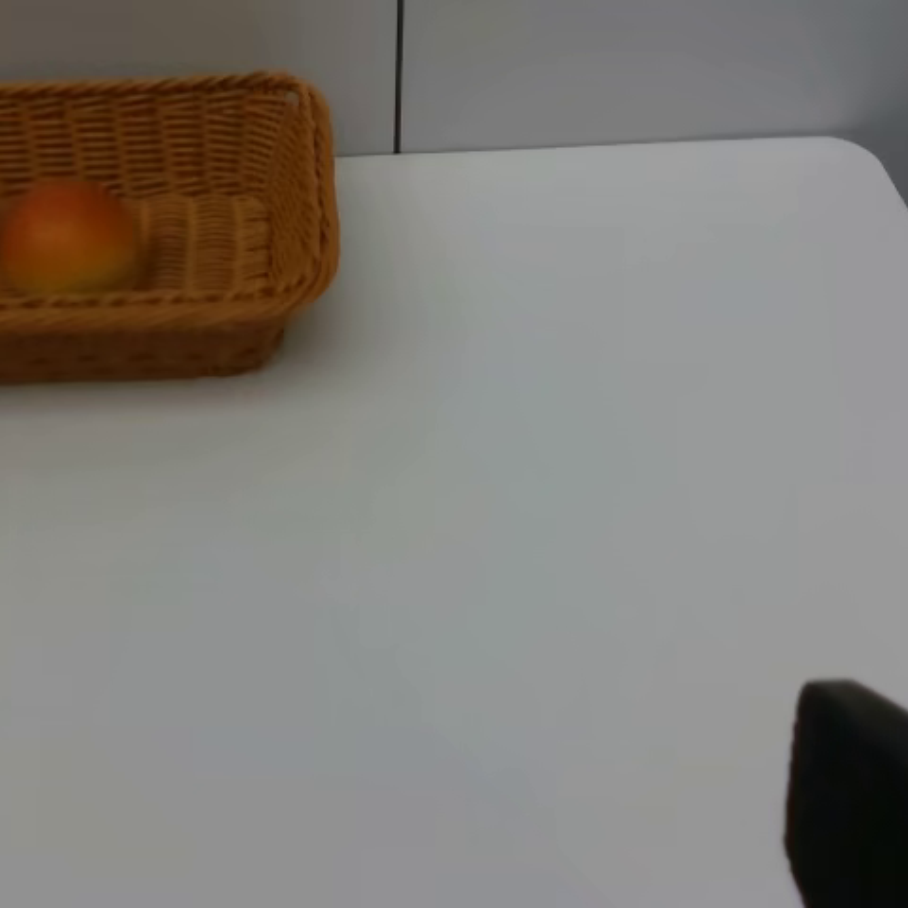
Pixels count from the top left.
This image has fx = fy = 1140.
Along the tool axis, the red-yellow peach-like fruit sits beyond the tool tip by 41.2 cm.
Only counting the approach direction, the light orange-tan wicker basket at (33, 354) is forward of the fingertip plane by 37.9 cm.
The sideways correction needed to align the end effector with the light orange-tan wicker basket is 12.4 cm left.
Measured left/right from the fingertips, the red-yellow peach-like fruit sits 11.0 cm left.
